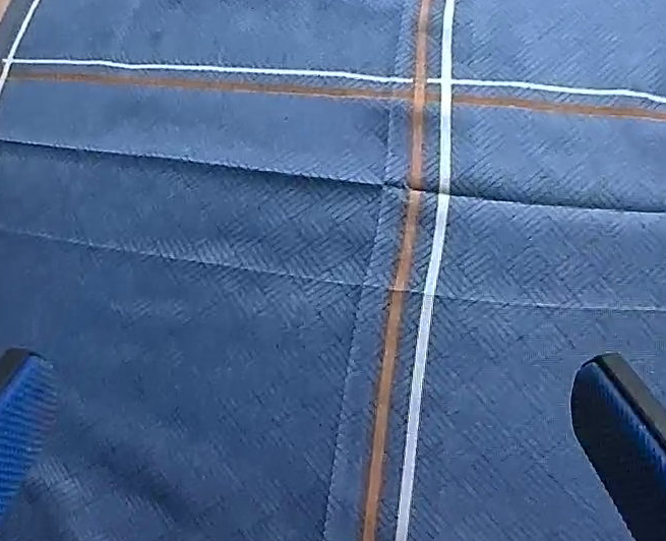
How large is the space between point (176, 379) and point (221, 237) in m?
0.051

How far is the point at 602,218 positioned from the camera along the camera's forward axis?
190mm

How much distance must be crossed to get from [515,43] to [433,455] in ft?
0.479

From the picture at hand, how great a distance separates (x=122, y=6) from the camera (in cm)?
25.0

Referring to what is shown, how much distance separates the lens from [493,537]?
17.1 centimetres

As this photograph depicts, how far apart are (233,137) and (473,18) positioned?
101 mm

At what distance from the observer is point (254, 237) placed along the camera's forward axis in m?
0.210

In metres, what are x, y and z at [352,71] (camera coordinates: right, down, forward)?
(0.007, -0.072, 0.220)

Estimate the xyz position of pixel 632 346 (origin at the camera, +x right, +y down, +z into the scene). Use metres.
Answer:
(0.093, 0.026, 0.178)

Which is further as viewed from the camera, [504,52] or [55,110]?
[55,110]

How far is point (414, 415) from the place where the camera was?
0.608 feet

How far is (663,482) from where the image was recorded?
0.080 metres

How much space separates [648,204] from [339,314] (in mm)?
108

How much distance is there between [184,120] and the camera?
0.227 metres

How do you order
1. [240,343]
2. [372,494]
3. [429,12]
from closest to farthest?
[372,494]
[240,343]
[429,12]

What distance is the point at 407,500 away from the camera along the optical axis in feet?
0.585

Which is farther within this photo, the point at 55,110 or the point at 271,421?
the point at 55,110

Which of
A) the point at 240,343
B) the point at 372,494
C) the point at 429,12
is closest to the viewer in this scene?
the point at 372,494

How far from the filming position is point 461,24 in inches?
8.57

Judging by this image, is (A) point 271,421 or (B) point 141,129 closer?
(A) point 271,421

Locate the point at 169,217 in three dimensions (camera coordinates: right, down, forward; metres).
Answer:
(-0.058, -0.018, 0.217)

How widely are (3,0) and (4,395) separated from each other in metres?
0.264

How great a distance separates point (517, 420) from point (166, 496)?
0.369ft
